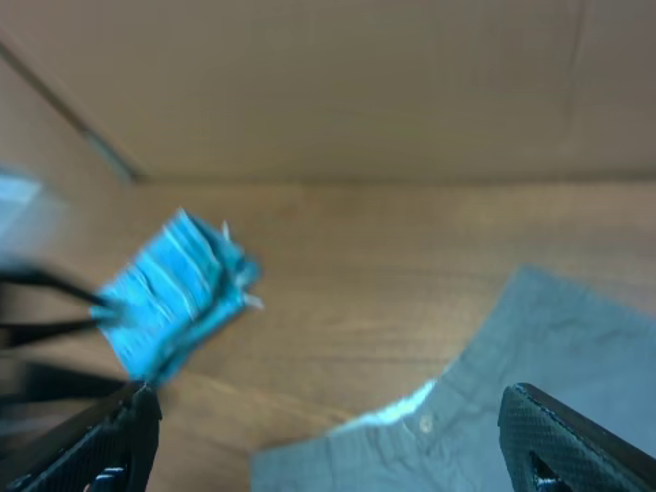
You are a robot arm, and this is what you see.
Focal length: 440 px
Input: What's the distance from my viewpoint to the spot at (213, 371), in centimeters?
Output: 62.7 cm
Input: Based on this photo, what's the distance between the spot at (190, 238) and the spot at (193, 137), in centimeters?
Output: 20.6 cm
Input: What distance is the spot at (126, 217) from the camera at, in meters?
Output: 0.948 m
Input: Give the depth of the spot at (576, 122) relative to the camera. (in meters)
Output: 0.529 m
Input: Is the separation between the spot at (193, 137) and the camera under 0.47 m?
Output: No
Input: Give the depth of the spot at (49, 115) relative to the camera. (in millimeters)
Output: 893 mm
